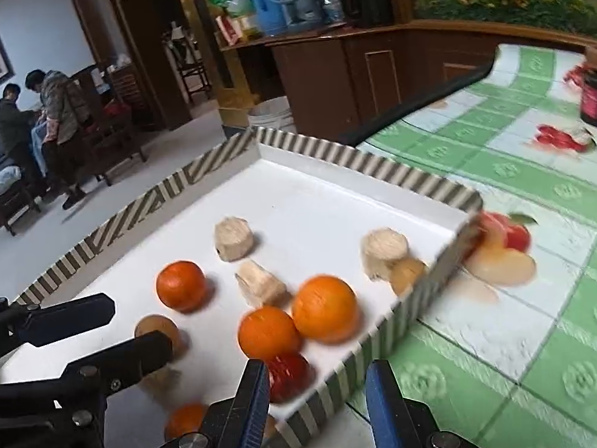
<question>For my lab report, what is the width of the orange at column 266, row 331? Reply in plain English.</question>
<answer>Just about 0.030 m.</answer>
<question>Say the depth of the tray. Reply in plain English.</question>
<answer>The depth is 0.290 m.</answer>
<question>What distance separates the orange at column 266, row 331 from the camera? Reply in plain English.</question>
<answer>That's 0.183 m.</answer>
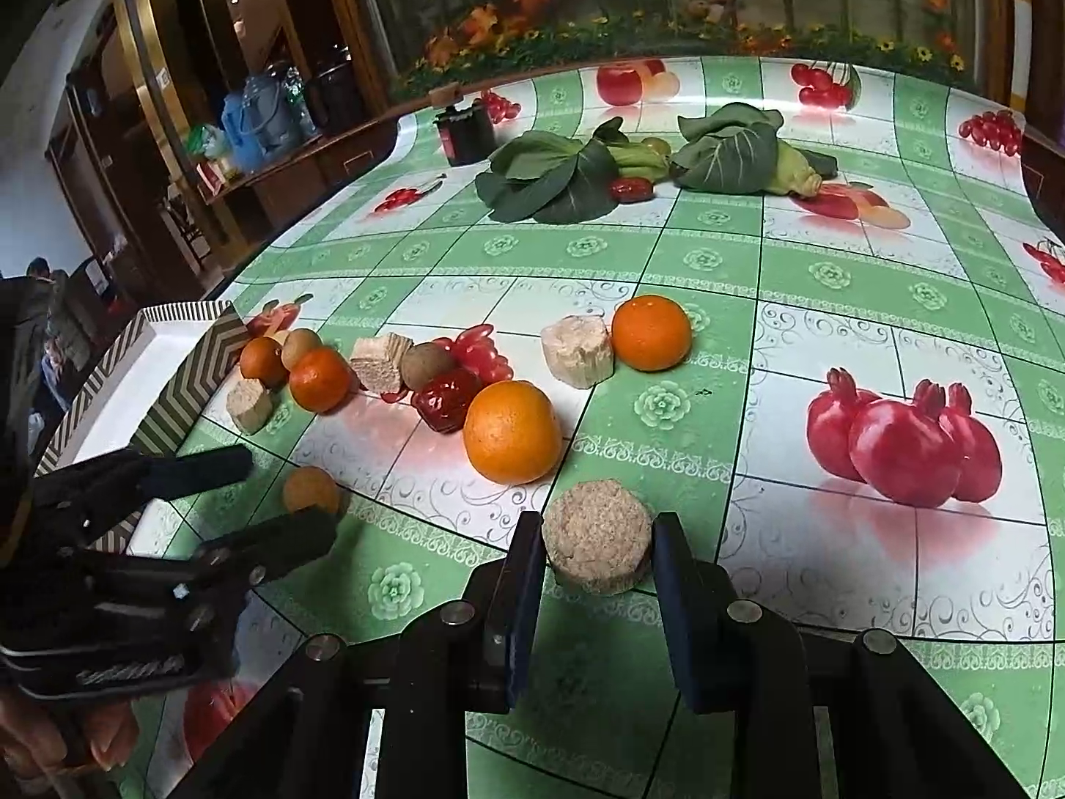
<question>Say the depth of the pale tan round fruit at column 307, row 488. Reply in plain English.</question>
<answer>The depth is 0.147 m.</answer>
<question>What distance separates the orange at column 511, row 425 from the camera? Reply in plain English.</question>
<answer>That's 0.138 m.</answer>
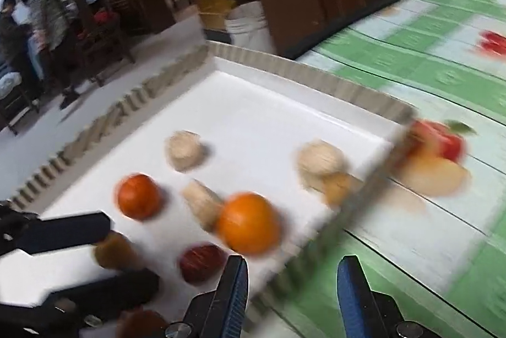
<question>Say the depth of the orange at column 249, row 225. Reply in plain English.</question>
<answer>The depth is 0.175 m.</answer>
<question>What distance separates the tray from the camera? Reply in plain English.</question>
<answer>That's 0.281 m.</answer>
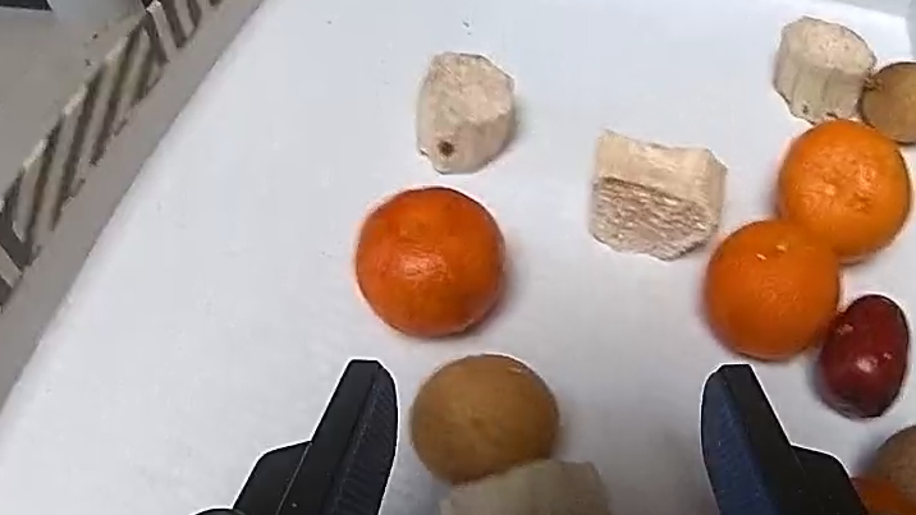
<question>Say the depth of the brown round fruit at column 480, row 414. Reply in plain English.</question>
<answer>The depth is 0.136 m.</answer>
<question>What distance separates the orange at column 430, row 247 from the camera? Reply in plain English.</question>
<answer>That's 0.158 m.</answer>
